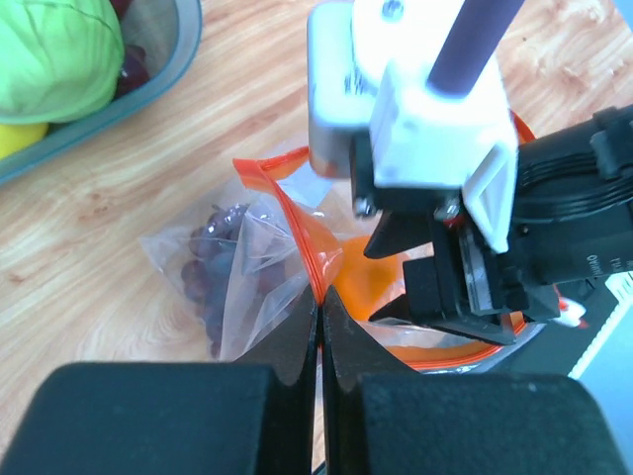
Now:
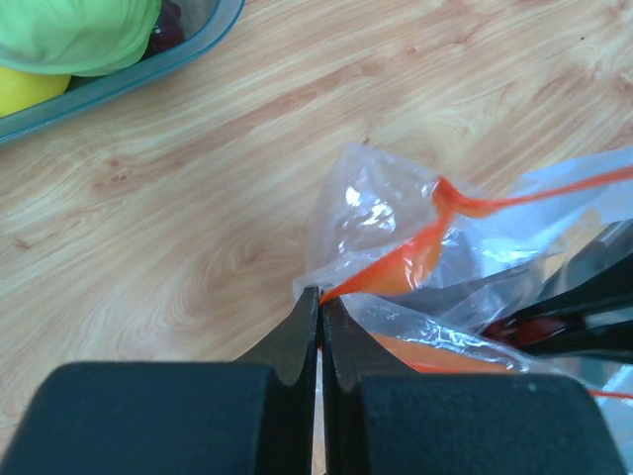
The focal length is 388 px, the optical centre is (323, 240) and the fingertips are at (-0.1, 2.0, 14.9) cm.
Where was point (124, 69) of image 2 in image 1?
[96, 112]
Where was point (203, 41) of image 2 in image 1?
[166, 78]
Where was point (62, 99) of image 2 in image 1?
[43, 144]
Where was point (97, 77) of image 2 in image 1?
[72, 122]
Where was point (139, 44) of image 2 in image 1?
[107, 89]
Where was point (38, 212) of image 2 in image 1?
[28, 247]
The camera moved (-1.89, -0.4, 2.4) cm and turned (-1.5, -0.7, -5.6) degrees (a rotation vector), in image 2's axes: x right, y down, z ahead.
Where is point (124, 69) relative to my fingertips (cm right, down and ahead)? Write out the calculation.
Same point in image 1: (96, 112)
Lens distortion: small
With the camera's turn undone = (96, 112) rotated by (1.5, 0.7, 5.6) degrees = (114, 80)
Disparity in y = 80 - 69 = 11 px
Pixels from centre = 80 - 240 = -160 px
Depth = (focal length × move down - pixels from centre × move ahead) / disparity = (388 × (-0.4) - (-160) × 2.4) / 11 = (-155.2 - (-384)) / 11 = 228.8 / 11 = 20.8 cm
Right of the camera ≈ -10.8 cm
Down from the camera ≈ -9.3 cm
Offset = (right, down, depth) - fingertips = (-10.8, -9.3, 20.8) - (-0.1, 2.0, 14.9) = (-10.7, -11.3, 5.9) cm
Between the fingers? no
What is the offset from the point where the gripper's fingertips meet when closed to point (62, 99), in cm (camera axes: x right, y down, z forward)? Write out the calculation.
Same point in image 1: (43, 144)
Lens distortion: small
With the camera's turn undone = (43, 144) rotated by (1.5, 0.7, 5.6) degrees = (59, 107)
Disparity in y = 107 - 99 = 8 px, too small to triangulate
Estimated depth ≈ 20.1 cm
Right of the camera ≈ -13.7 cm
Down from the camera ≈ -7.4 cm
Offset = (right, down, depth) - fingertips = (-13.7, -7.4, 20.1) - (-0.1, 2.0, 14.9) = (-13.6, -9.4, 5.2) cm
Between the fingers? no
